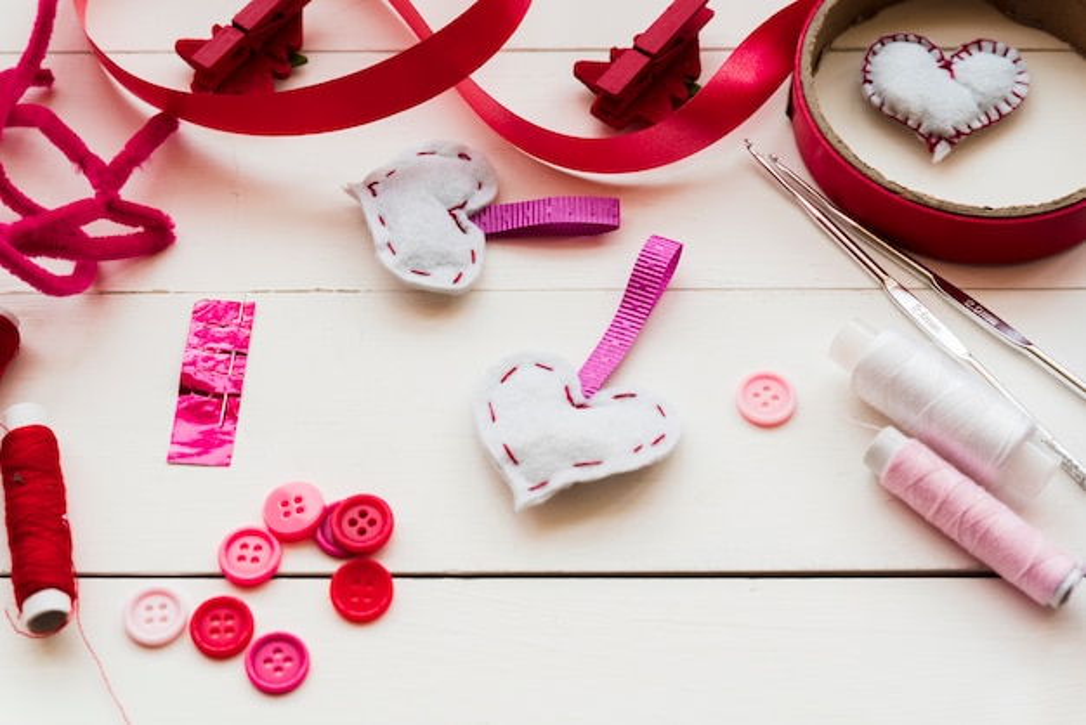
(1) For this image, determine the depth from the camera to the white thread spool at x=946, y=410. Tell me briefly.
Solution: I'd estimate 15.4 inches.
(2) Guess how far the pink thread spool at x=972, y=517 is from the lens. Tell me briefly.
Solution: The depth is 15.1 inches.
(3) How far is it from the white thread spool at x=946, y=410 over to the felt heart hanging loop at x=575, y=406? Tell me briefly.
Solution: approx 2.9 inches
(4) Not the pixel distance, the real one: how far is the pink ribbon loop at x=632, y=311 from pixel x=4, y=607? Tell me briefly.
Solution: It's about 5.6 inches.
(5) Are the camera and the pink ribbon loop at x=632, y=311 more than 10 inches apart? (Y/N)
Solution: Y.
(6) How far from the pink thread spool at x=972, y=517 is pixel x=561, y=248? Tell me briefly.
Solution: Roughly 4.2 inches.
